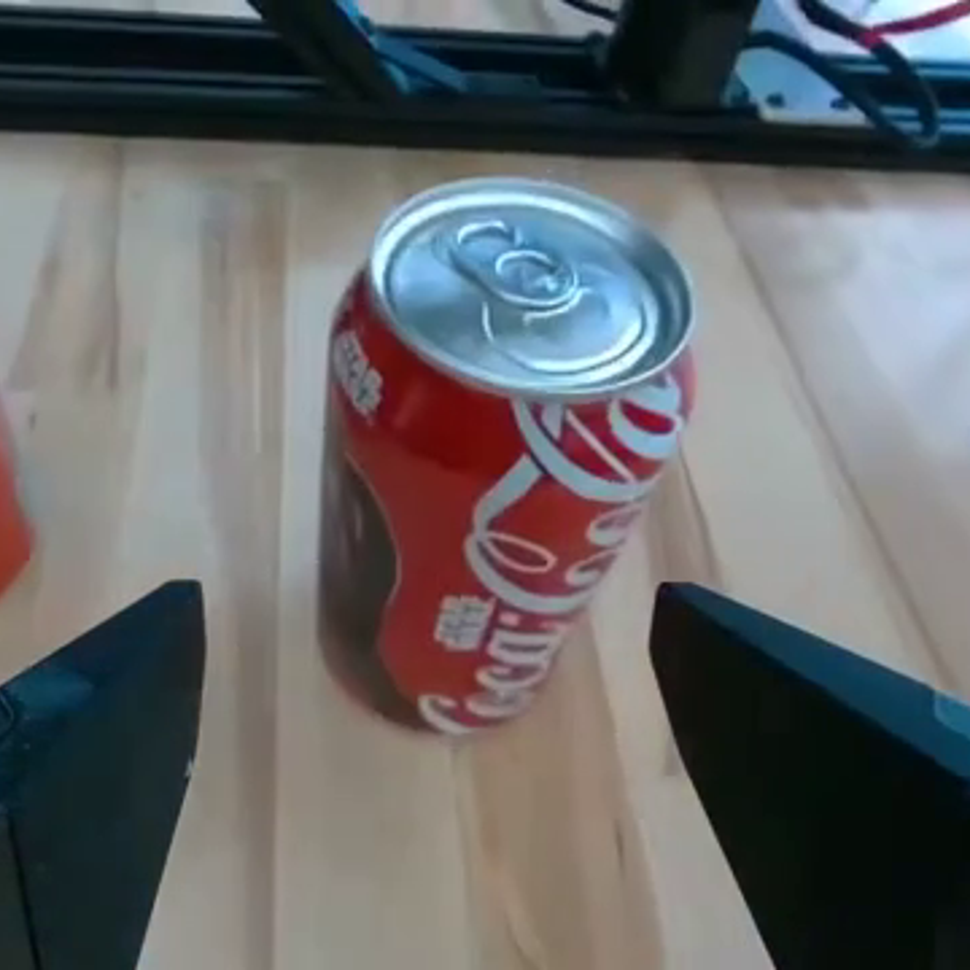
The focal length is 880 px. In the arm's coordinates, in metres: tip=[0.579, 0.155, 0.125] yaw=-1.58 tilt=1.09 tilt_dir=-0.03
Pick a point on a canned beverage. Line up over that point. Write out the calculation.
Canned beverage: pixel (510, 386)
Spot straight below the gripper: (398, 904)
Error right in the picture ≈ 0.010 m
Error up in the picture ≈ 0.038 m
Picture right, in the arm's axes = (cos(yaw), sin(yaw)) = (cos(-1.58), sin(-1.58)) = (-0.009, -1.000)
Picture up, in the arm's axes = (-sin(yaw), cos(yaw)) = (1.000, -0.009)
Move = error right × picture right + error up × picture up = 0.010 × (-0.009, -1.000) + 0.038 × (1.000, -0.009) = (0.038, -0.010) m
Target = tip + move = (0.579, 0.155) + (0.038, -0.010) = (0.617, 0.145) m
Length of the move = √(0.038² + (-0.010)²) = 0.039 m
Already lined up (within 0.02 m)? 0.039 ≥ 0.02, so no
